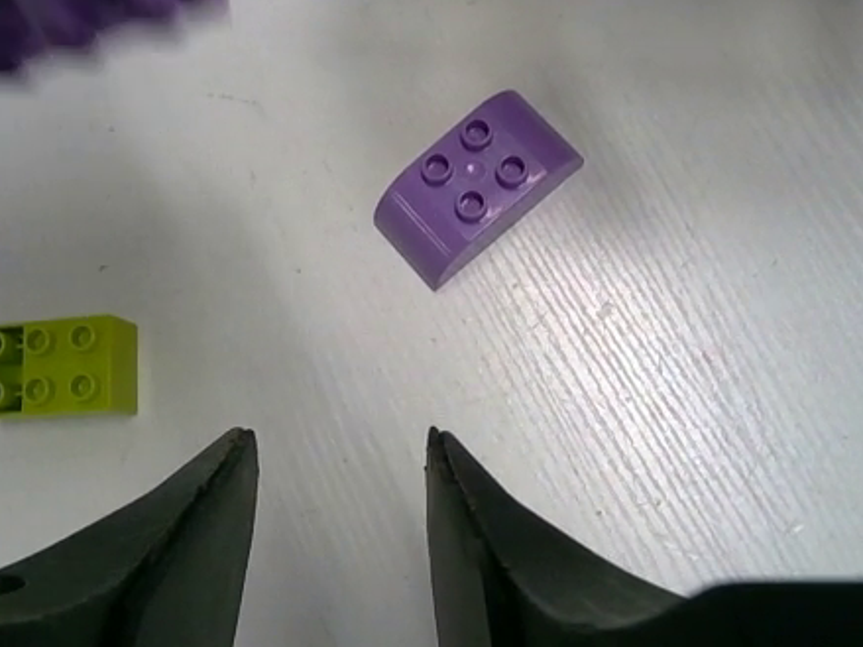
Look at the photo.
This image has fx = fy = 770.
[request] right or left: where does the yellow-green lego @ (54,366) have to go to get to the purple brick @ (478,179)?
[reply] right
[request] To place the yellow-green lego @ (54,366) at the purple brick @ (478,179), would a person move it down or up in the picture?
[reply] up
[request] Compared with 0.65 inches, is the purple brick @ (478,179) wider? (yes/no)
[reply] yes
